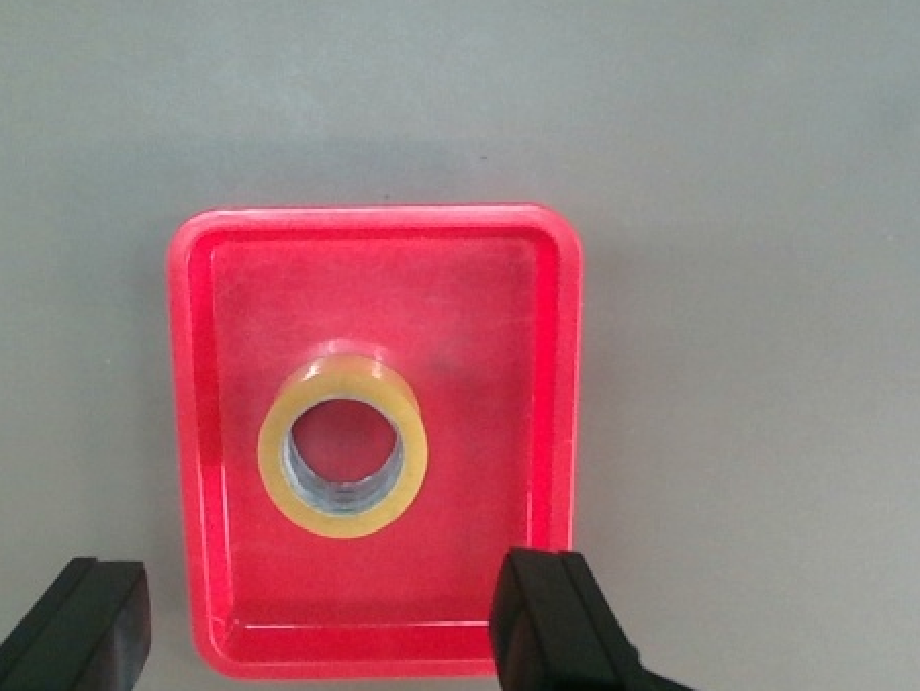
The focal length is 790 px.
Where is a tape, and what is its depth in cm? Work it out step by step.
Location: (328, 510)
Edge pixels: (343, 354), (343, 536)
Apparent size = 536 - 354 = 182 px
Actual size ~ 12.0 cm
Distance = focal length * actual size / apparent size = 790 * 12.0 / 182 = 52.1 cm
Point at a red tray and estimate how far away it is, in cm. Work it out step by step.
Location: (461, 295)
Edge pixels: (373, 209), (380, 675)
Apparent size = sqrt((380 - 373)**2 + (675 - 209)**2) = 466 px
Actual size ~ 32.9 cm
Distance = focal length * actual size / apparent size = 790 * 32.9 / 466 = 55.8 cm
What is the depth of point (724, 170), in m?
0.521
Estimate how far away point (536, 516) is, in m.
0.559
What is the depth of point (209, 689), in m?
0.597
